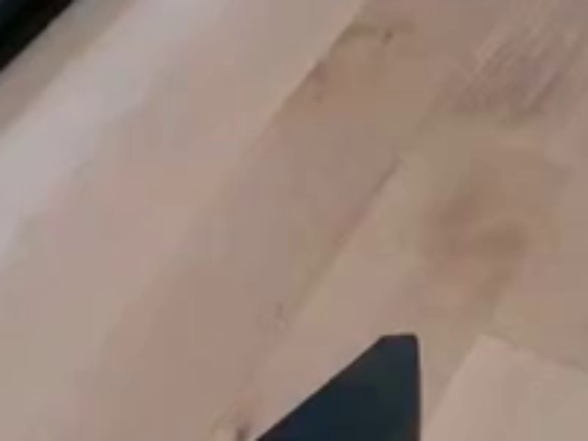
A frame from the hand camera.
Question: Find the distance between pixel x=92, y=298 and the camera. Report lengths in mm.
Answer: About 274 millimetres.

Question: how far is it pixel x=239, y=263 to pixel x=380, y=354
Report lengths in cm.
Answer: About 16.9 centimetres.

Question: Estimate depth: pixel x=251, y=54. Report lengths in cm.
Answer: About 31.9 centimetres.

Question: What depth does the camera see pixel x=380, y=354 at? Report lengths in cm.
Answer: About 9.8 centimetres.

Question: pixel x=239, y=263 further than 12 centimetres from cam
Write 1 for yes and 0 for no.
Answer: 1

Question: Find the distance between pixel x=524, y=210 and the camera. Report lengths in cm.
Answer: About 24.6 centimetres.

